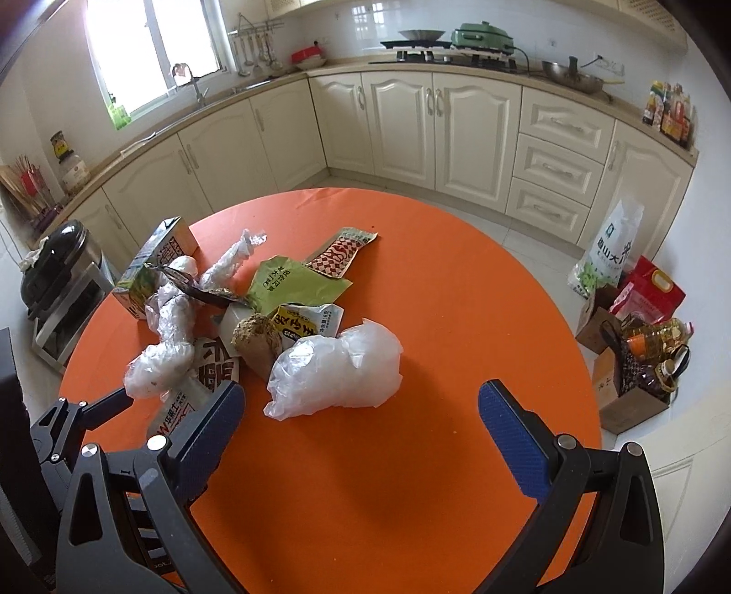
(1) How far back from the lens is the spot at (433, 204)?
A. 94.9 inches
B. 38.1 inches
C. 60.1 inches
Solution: C.
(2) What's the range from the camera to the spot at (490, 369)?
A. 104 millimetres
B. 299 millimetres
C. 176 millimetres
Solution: C.
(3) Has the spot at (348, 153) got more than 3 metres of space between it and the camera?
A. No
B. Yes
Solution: A.
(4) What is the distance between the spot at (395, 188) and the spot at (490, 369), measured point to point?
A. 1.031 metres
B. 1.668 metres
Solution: B.
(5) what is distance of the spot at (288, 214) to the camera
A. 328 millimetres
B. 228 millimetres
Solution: A.
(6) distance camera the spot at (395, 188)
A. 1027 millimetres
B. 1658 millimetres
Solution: B.
